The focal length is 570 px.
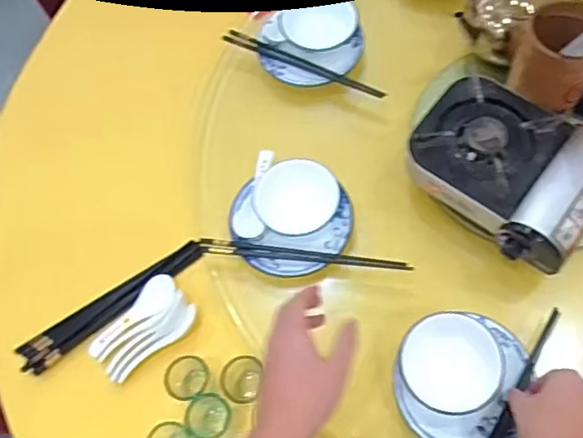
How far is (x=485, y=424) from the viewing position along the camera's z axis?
2.089ft

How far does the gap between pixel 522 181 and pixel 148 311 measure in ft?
1.70

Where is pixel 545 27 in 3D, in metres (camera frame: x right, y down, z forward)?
(0.331, -0.250, 0.731)

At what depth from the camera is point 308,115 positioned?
0.89m

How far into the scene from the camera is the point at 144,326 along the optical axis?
76.0cm

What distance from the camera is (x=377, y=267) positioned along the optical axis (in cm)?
73.2

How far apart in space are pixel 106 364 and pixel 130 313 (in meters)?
0.07

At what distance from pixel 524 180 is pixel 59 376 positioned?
650 millimetres

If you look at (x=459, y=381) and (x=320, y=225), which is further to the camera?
(x=320, y=225)

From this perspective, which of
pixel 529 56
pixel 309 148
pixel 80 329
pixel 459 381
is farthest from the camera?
pixel 309 148

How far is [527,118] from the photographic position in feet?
2.37

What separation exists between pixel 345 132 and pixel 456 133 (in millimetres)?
191

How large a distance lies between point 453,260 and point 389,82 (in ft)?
0.97

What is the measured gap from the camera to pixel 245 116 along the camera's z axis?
89.8 centimetres

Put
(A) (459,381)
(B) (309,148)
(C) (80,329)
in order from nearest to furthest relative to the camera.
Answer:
(A) (459,381) → (C) (80,329) → (B) (309,148)

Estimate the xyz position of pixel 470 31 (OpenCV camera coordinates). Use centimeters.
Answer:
(25.1, -26.3, 79.0)

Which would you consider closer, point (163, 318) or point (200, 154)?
point (163, 318)

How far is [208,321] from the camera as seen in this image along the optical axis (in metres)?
0.77

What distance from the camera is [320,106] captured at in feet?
2.94

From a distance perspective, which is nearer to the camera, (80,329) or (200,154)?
(80,329)

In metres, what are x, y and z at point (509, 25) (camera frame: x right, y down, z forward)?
(0.313, -0.277, 0.806)

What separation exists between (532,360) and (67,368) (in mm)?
580

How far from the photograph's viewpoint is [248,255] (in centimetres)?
75.1
